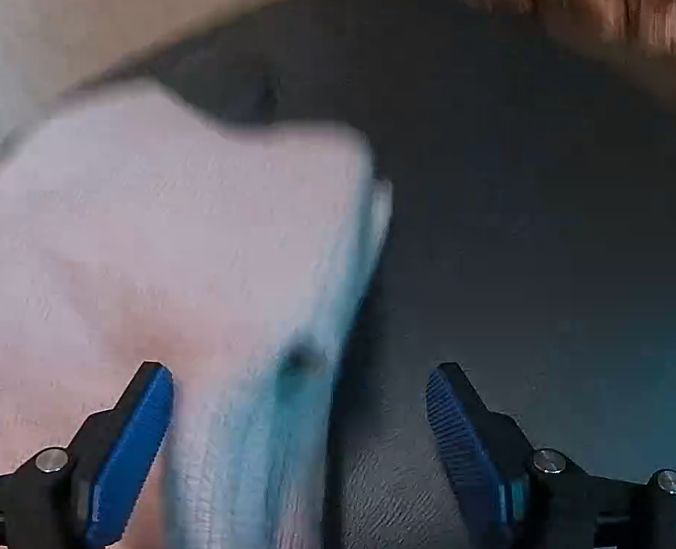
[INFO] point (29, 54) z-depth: 102 centimeters.
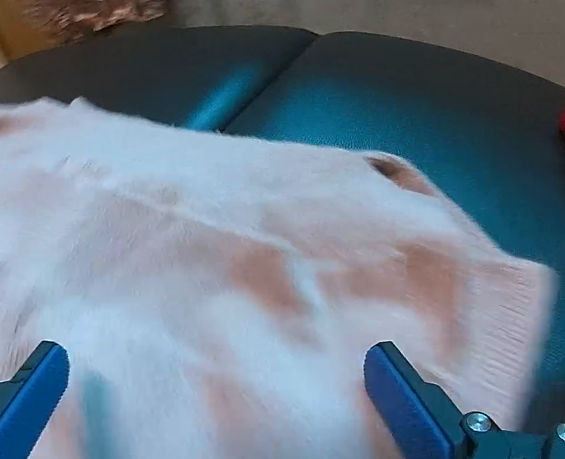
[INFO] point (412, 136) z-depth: 24 centimeters.
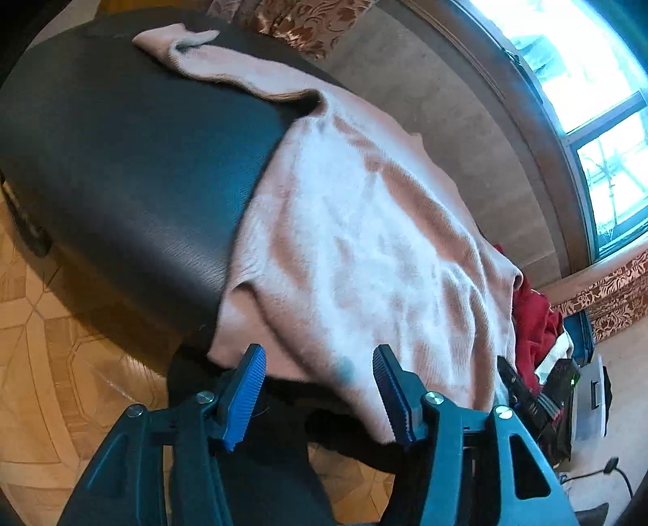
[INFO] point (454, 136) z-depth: 62 centimeters.
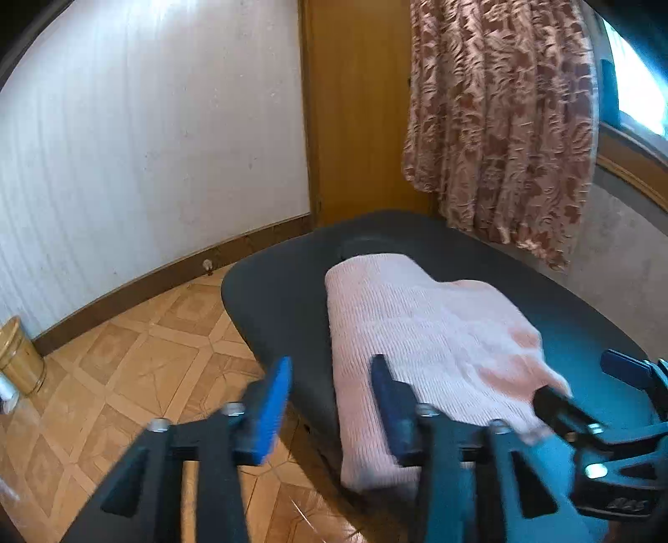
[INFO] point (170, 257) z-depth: 120 centimeters.
